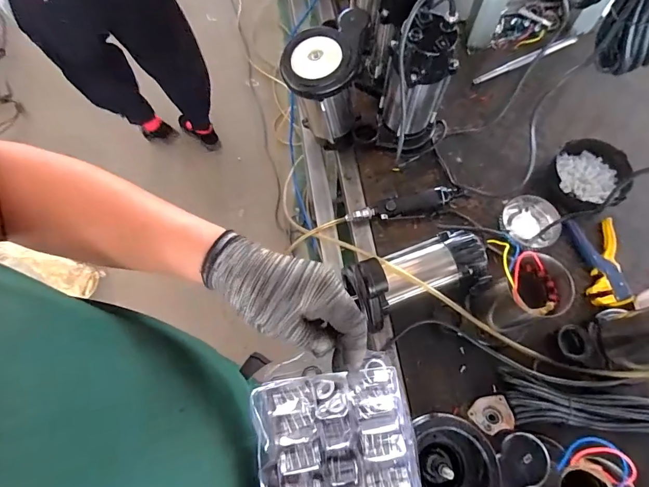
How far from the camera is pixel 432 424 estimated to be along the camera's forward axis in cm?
42.4

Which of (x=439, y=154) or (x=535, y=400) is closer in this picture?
(x=535, y=400)

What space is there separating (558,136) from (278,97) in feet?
4.351

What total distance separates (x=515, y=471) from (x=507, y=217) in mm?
479

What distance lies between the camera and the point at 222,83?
1.864 m

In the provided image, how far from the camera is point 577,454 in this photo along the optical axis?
0.467m

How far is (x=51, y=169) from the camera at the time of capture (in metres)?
0.359

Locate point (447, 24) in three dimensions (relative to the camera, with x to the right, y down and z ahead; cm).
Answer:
(18.3, -32.7, 58.3)

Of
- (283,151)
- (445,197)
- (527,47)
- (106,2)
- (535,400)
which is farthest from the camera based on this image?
(283,151)

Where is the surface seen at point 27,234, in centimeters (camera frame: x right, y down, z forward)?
(-27.4, -0.8, 36.1)

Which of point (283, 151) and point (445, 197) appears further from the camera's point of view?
point (283, 151)

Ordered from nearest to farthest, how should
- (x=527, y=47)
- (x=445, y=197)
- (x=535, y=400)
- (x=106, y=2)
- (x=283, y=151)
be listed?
(x=535, y=400), (x=445, y=197), (x=527, y=47), (x=106, y=2), (x=283, y=151)

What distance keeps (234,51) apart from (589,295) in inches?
74.56

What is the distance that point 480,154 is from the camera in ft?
2.708

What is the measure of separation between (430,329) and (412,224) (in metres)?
0.202

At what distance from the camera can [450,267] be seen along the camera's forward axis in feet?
2.157

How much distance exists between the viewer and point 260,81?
1.872 m

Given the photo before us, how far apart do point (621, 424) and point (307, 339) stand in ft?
1.856

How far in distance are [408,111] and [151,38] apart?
3.458 feet

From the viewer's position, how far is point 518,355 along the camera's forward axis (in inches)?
26.16

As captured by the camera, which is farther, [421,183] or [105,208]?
[421,183]

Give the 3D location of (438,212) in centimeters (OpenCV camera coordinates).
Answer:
(22.4, -6.0, 77.3)

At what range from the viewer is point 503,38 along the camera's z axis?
0.915 m
